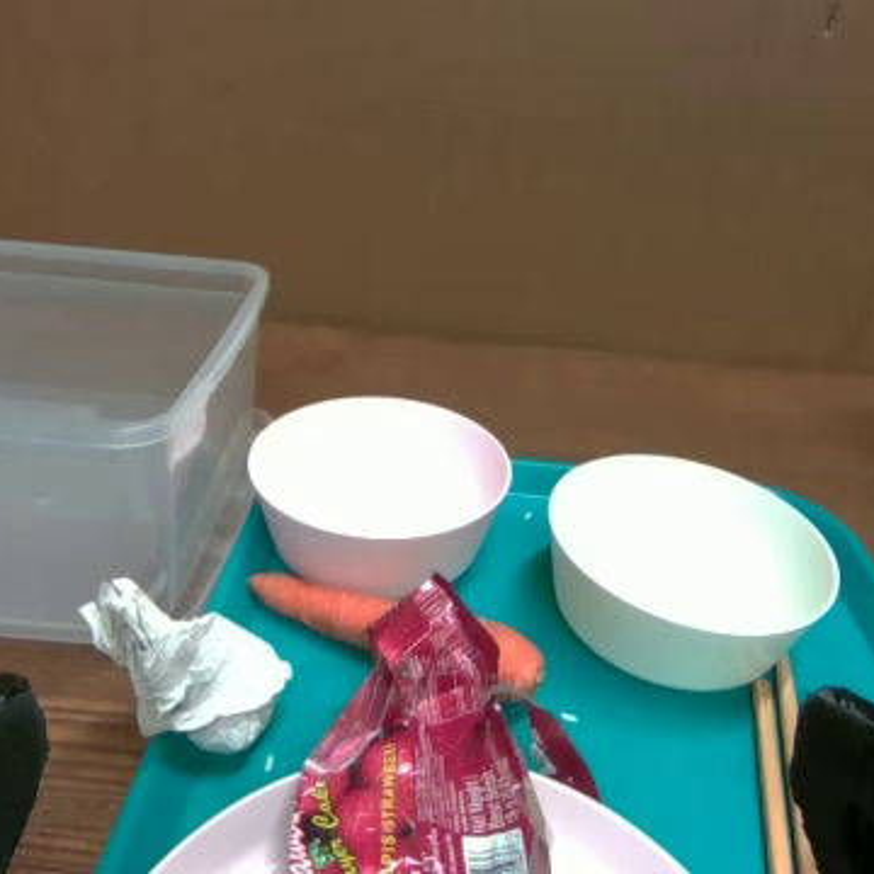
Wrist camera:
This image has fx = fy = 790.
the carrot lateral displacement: left 0.034 metres
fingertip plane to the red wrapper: 0.085 metres
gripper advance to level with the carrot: 0.184 metres
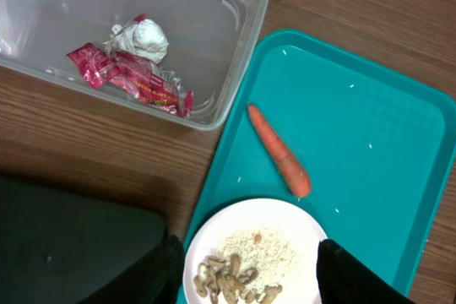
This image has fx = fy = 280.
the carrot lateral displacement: right 0.045 metres
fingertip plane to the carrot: 0.219 metres
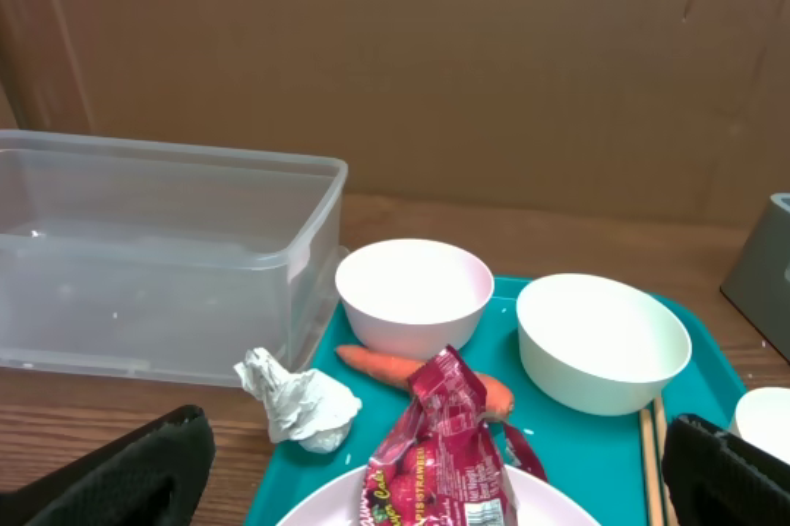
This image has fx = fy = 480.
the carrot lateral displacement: left 0.034 metres
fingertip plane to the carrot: 0.183 metres
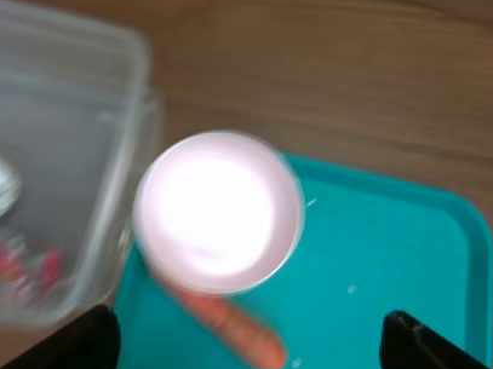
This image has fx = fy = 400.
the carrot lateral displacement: left 0.005 metres
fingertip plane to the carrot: 0.139 metres
